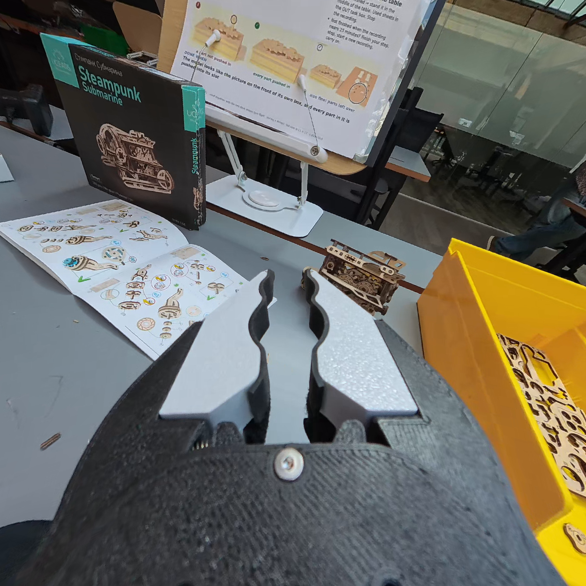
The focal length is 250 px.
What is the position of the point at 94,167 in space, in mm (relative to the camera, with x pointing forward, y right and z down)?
(361, -292, -185)

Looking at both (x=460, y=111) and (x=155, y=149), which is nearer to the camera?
(x=155, y=149)

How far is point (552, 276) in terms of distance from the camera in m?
0.305

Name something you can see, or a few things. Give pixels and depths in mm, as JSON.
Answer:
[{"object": "sheet stand", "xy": [266, 206], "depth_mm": 468}, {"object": "partly built wooden model", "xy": [361, 279], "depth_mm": 268}, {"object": "kit box", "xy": [133, 139], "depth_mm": 308}, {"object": "yellow bin", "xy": [475, 364], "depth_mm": 197}, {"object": "open instruction booklet", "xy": [105, 266], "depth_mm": 264}]

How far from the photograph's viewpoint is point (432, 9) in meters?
0.269

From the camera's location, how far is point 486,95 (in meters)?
3.072

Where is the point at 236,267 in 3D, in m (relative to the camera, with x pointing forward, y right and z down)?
(0.330, -0.076, -0.034)

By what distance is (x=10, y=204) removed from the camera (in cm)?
31.2

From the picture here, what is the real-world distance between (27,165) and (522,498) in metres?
0.668

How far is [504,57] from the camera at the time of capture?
9.393 feet

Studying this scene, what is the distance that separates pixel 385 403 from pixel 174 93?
0.340 metres

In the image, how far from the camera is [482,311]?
0.209 meters

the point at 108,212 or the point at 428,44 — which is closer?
the point at 108,212

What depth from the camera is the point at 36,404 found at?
0.171 m

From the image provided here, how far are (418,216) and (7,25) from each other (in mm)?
3817

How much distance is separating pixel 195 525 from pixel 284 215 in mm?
464

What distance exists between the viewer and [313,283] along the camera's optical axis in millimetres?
120
